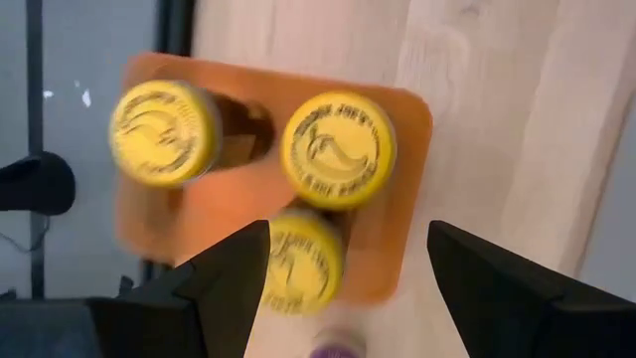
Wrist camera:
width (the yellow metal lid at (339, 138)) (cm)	4.5
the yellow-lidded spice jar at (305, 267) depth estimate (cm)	13.8
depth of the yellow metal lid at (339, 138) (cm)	12.8
